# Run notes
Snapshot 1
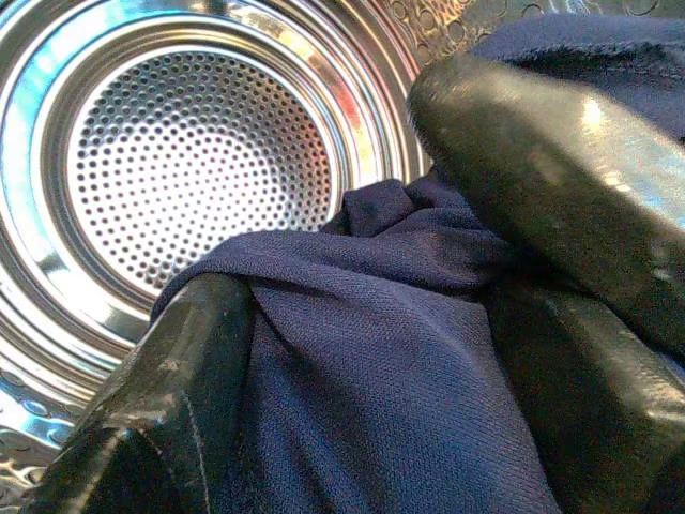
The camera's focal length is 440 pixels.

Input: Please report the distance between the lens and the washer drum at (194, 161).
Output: around 527 mm
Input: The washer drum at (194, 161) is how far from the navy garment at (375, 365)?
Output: around 506 mm
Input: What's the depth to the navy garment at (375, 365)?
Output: around 75 mm
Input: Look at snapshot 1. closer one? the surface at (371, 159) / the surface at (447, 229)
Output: the surface at (447, 229)
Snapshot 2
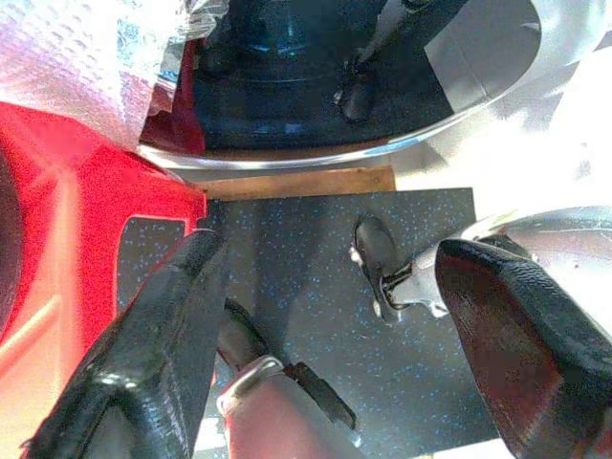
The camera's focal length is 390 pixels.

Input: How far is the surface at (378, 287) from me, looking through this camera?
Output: around 703 mm
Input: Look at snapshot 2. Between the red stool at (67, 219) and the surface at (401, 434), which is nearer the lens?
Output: the red stool at (67, 219)
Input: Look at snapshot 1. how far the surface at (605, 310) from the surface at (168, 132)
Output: around 529 mm
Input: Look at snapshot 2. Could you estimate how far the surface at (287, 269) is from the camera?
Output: around 687 mm
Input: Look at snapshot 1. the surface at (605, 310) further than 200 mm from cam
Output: no
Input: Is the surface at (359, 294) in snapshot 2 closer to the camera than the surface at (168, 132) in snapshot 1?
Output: no
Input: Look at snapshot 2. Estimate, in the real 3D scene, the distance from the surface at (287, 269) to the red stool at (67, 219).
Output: around 465 mm
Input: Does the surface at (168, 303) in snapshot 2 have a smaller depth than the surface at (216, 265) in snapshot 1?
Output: yes
